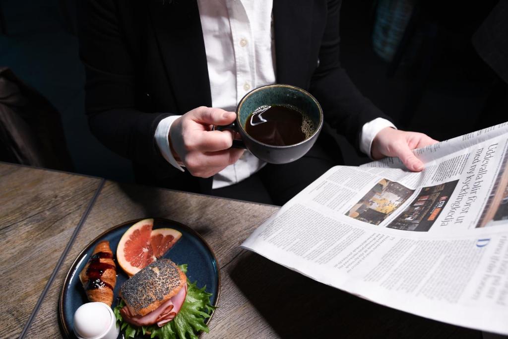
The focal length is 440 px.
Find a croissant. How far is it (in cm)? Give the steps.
Pixel: (100, 274)
Opposite edges: (98, 301), (101, 241)
Span in the image = sqrt((101 - 98)^2 + (301 - 241)^2) = 60 px
True span: about 7.7 cm
Distance = focal length * true span / span in the image = 440 * 7.7 / 60 = 56.5 cm
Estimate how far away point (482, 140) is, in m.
0.616
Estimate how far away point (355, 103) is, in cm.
79.8
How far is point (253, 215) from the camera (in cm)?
66.1
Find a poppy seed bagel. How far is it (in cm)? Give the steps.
Pixel: (152, 286)
Opposite edges: (125, 303), (180, 269)
Span in the image = sqrt((180 - 125)^2 + (303 - 269)^2) = 65 px
True span: about 8.2 cm
Distance = focal length * true span / span in the image = 440 * 8.2 / 65 = 55.5 cm
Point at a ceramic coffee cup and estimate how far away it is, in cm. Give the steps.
Pixel: (276, 100)
Opposite edges: (215, 128), (321, 110)
Span in the image = sqrt((321 - 215)^2 + (128 - 110)^2) = 108 px
True span: about 13.9 cm
Distance = focal length * true span / span in the image = 440 * 13.9 / 108 = 56.6 cm
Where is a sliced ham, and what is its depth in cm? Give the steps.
Pixel: (158, 312)
Opposite edges: (127, 321), (185, 299)
Span in the image = sqrt((185 - 127)^2 + (321 - 299)^2) = 62 px
True span: about 7.8 cm
Distance = focal length * true span / span in the image = 440 * 7.8 / 62 = 55.4 cm
